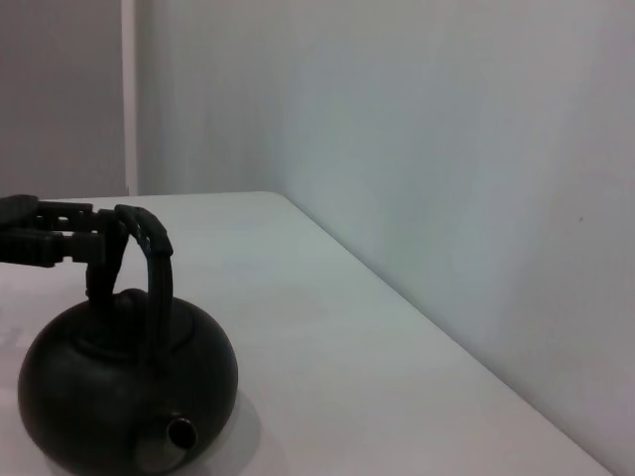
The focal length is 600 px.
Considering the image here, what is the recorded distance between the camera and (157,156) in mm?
1372

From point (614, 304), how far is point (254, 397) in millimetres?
255

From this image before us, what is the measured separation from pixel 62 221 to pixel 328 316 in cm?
25.4

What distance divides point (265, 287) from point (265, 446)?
20.9 centimetres

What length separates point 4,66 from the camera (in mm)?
1296

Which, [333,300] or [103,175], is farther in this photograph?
[103,175]

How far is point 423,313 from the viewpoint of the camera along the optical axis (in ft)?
1.895

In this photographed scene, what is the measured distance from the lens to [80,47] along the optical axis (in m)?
1.351

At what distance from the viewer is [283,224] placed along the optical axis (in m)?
0.733

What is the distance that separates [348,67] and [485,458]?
0.415m

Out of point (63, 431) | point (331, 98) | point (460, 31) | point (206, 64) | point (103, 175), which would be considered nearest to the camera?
point (63, 431)

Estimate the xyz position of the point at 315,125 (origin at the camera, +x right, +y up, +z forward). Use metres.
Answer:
(-0.011, 0.138, 0.725)

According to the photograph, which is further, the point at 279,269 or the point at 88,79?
the point at 88,79

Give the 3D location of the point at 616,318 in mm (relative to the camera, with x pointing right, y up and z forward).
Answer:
(193, -52, 401)

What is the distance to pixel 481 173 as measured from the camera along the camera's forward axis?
0.491 metres

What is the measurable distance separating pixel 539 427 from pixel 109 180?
130.0 centimetres

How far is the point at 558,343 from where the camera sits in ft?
1.458

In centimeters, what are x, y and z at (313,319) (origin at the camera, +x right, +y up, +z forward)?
(-1.0, -7.2, 53.9)

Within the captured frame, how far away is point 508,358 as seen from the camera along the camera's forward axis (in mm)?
488

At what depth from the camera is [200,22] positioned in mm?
1016

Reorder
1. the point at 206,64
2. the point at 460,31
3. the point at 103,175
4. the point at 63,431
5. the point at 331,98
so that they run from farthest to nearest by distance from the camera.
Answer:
the point at 103,175
the point at 206,64
the point at 331,98
the point at 460,31
the point at 63,431

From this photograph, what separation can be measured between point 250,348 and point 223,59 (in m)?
0.604

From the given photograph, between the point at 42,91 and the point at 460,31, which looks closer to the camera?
the point at 460,31
